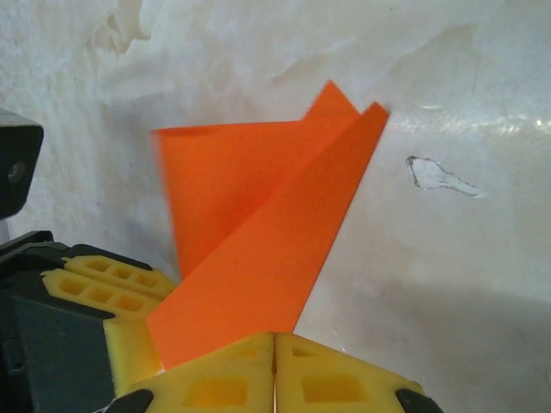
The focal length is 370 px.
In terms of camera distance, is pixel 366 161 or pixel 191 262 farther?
pixel 191 262

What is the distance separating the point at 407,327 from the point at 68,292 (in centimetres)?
13.0

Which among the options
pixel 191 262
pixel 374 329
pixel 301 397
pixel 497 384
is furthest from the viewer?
pixel 191 262

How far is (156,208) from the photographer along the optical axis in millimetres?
188

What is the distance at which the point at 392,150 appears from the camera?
0.090 meters

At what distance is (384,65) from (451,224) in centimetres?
4.0

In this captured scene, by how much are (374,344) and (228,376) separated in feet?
0.167

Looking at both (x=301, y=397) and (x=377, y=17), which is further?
(x=377, y=17)

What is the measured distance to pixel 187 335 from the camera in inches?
5.35

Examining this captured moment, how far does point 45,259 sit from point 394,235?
146 mm

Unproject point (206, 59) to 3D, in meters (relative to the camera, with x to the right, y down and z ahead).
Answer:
(-0.025, -0.054, 0.136)

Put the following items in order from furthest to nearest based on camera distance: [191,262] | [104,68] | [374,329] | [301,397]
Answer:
[104,68] > [191,262] > [374,329] > [301,397]

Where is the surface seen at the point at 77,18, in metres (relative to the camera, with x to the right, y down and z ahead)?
(-0.117, -0.111, 0.216)

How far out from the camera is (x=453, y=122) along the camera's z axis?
79mm

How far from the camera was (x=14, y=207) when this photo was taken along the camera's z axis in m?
0.161

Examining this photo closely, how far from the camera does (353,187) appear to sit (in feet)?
0.327

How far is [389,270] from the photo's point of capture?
0.097 metres

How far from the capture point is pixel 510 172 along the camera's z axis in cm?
7.3

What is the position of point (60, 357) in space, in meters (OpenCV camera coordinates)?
(-0.080, 0.056, 0.134)

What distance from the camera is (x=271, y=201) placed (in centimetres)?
11.9

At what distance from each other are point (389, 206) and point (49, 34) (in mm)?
279

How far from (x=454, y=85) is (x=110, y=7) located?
0.177 m
